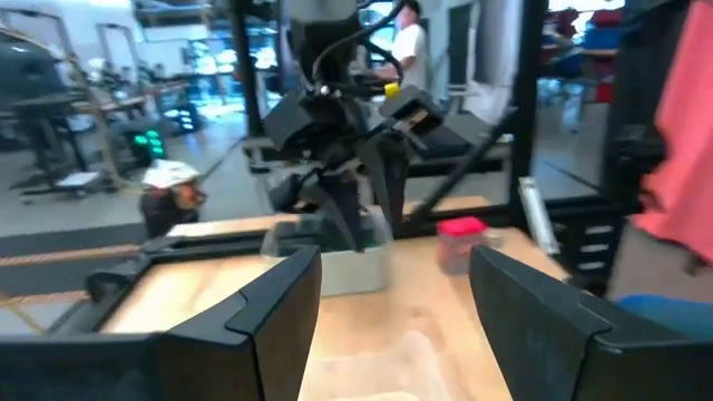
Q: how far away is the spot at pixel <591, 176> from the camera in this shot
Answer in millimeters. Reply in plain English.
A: Seen from the camera, the spot at pixel <591, 176> lies at a depth of 3218 millimeters.
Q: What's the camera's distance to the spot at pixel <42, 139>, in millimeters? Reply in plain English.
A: In this image, the depth of the spot at pixel <42, 139> is roughly 3617 millimeters.
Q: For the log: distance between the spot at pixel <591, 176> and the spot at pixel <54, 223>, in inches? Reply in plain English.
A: The real-world distance between the spot at pixel <591, 176> and the spot at pixel <54, 223> is approximately 188.0 inches.
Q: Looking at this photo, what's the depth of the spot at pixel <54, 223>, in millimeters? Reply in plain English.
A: Relative to the camera, the spot at pixel <54, 223> sits at a depth of 3128 millimeters.
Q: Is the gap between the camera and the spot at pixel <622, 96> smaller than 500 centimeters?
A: Yes.
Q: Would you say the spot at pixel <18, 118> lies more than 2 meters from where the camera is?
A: Yes.
